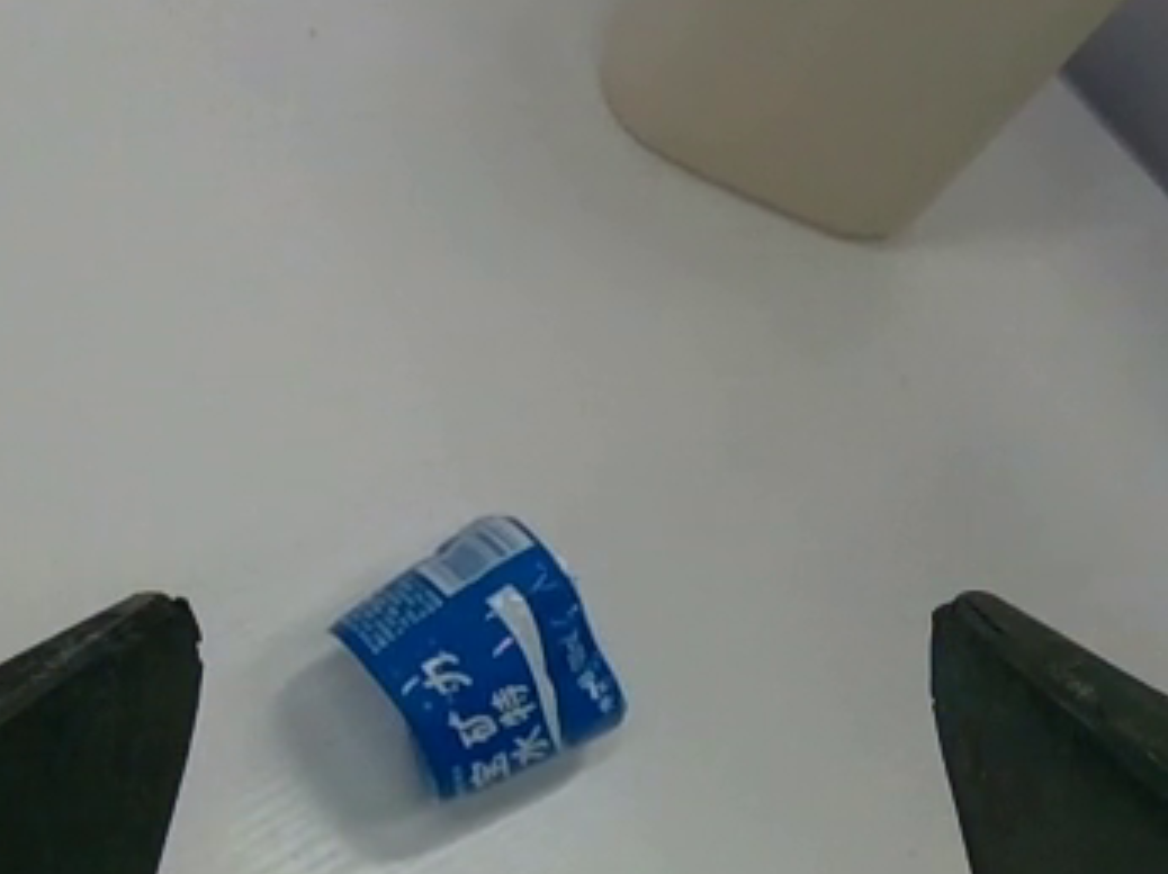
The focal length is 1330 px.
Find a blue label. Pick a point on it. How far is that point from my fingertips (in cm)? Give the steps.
Where the fingertips would meet: at (565, 605), depth ≈ 14.9 cm
Blue label: at (484, 646), depth ≈ 39.5 cm
Ahead = object depth - fingertip depth = 39.5 - 14.9 = 24.6 cm
Right of the fingertips ≈ -3.4 cm
Down from the fingertips ≈ 3.9 cm
Total distance = √(ahead² + right² + down²) = √(24.6² + (-3.4)² + 3.9²) = 25.1 cm
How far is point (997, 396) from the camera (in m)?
0.631
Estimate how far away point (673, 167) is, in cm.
62.6
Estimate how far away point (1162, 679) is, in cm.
57.7
